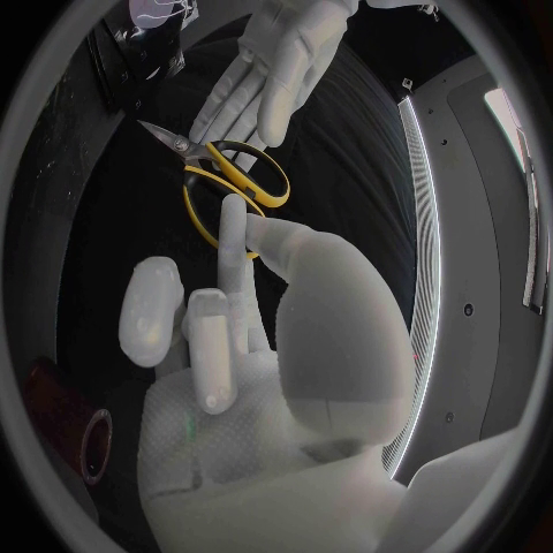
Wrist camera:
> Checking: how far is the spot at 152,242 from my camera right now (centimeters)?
35.5 cm
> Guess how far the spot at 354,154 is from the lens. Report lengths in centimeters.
69.5 cm
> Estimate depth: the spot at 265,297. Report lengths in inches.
19.9 in
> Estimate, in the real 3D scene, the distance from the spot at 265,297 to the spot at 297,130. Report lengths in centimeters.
57.0 cm
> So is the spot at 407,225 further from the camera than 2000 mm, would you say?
nope
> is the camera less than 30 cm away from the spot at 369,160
nope
